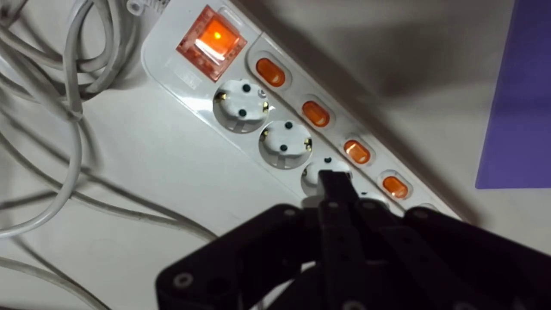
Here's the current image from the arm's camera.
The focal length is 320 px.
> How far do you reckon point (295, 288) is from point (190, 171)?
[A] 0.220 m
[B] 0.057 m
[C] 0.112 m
[A] 0.220 m
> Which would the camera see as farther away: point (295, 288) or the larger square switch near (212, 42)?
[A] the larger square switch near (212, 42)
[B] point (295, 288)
[A] the larger square switch near (212, 42)
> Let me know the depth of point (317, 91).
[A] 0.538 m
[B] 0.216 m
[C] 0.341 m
[B] 0.216 m
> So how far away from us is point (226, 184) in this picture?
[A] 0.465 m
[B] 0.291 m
[B] 0.291 m
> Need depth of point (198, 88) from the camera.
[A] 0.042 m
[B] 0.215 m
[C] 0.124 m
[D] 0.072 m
[B] 0.215 m
